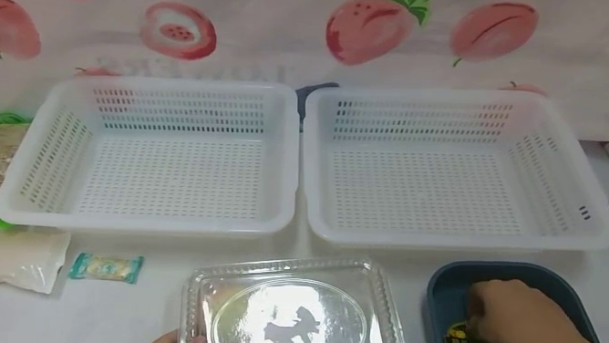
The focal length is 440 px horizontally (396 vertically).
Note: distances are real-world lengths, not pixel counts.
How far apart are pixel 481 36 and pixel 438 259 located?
12.36 inches

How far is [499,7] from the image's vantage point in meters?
0.525

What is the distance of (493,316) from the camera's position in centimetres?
43.3

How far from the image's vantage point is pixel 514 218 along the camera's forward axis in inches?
24.75

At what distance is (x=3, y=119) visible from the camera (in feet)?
2.176

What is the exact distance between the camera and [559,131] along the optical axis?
61.2 centimetres

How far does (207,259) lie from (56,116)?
302 mm

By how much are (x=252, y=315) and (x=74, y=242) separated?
0.927ft

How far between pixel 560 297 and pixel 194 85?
0.550 metres

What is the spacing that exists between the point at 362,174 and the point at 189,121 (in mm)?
282

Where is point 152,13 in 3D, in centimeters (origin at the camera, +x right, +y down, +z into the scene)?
(-18.4, -21.1, 52.1)

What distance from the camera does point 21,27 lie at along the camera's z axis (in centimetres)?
51.9

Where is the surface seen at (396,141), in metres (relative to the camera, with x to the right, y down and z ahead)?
(0.141, -0.051, 0.694)

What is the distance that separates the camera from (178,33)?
54.9 cm

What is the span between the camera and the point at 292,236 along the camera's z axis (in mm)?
589

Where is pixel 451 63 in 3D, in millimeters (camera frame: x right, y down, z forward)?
(194, -159, 601)

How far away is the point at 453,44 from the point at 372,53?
4.00 inches

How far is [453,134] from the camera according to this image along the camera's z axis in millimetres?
699
